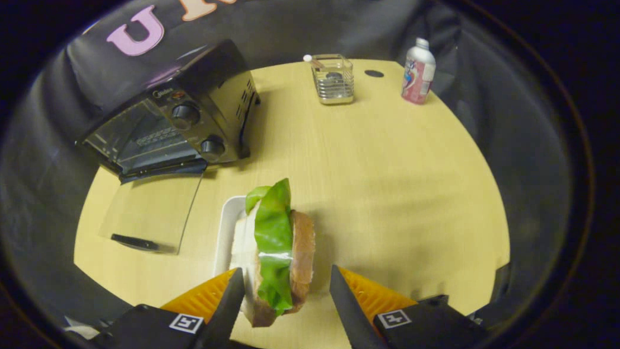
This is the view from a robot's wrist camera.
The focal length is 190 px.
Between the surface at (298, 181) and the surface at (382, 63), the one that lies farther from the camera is the surface at (382, 63).
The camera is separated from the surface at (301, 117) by 38.2 centimetres.
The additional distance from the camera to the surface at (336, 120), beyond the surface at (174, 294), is 17.8 centimetres.
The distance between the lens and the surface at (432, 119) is 36.5 centimetres.
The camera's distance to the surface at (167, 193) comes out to 30.5 centimetres.
